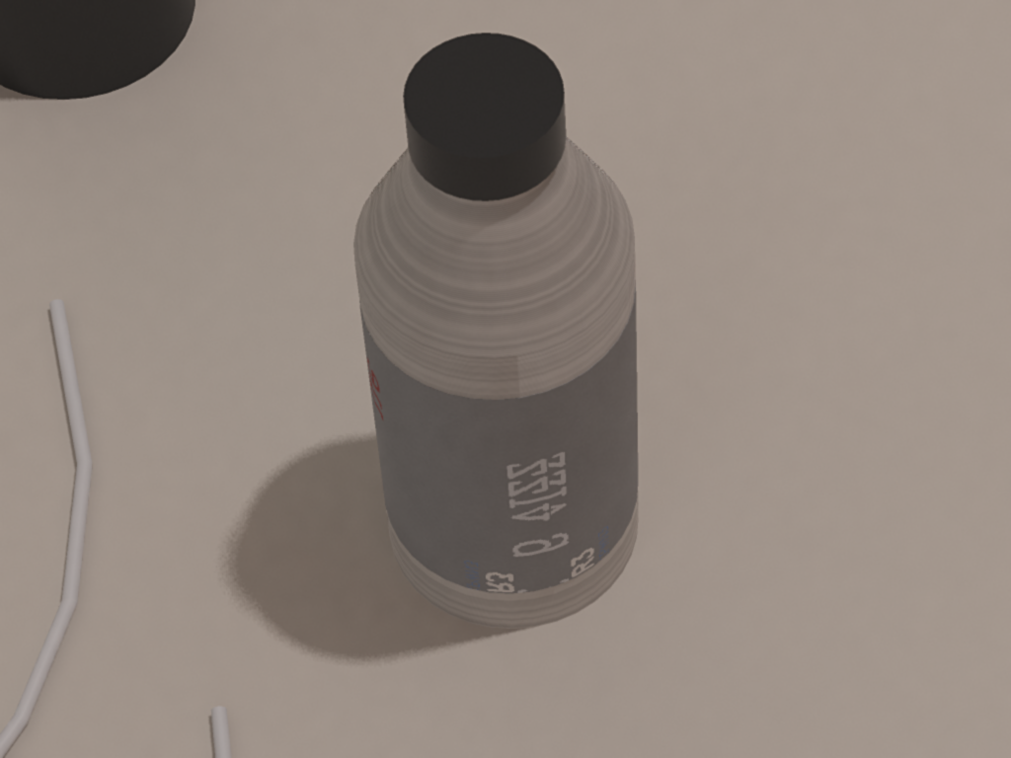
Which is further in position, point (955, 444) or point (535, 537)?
point (955, 444)

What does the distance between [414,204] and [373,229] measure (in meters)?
0.017

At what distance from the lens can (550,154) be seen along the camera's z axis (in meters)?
0.623

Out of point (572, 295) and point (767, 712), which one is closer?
point (572, 295)

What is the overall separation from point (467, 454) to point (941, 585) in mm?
121

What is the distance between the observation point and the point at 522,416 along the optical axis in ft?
2.169

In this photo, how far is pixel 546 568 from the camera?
71.0 cm

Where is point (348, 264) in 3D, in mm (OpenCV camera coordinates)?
(-37, -27, 787)

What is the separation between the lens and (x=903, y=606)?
72.8 cm

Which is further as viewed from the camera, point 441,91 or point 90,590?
point 90,590

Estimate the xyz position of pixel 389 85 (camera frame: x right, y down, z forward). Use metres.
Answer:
(-0.028, -0.072, 0.817)

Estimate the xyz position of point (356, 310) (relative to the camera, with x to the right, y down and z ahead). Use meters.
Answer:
(-0.034, -0.016, 0.779)

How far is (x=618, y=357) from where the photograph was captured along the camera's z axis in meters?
0.668

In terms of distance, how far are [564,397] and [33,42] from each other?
20.6 centimetres

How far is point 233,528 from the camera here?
2.448ft

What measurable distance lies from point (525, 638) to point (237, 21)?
0.191 metres

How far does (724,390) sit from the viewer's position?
762mm

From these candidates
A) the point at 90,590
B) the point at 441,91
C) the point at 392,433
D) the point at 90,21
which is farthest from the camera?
the point at 90,21

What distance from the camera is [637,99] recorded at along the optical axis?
31.94 inches

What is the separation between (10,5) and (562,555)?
7.80 inches

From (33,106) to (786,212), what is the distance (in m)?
0.185

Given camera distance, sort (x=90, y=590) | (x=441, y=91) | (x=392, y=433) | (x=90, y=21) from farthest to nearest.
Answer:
(x=90, y=21) → (x=90, y=590) → (x=392, y=433) → (x=441, y=91)

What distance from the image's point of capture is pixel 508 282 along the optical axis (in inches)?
25.04
